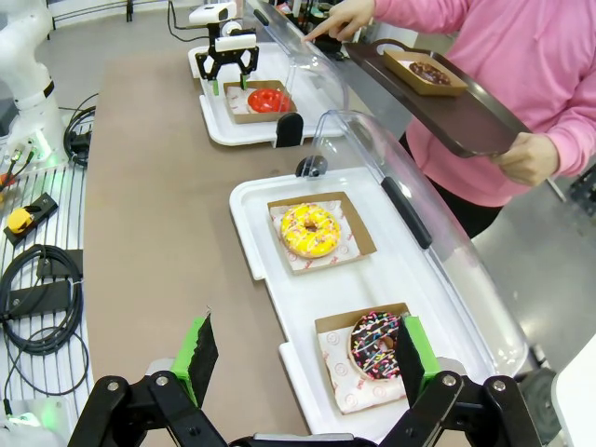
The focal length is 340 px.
Query: How wide does the yellow donut at (311, 233) measure, in m?
Result: 0.094
Query: What is the depth value of the cardboard box at (240, 118), in m?
Result: 0.671
Query: Depth check: which is nearer the camera, the sprinkled donut at (373, 339) or the yellow donut at (311, 233)?
Result: sprinkled donut
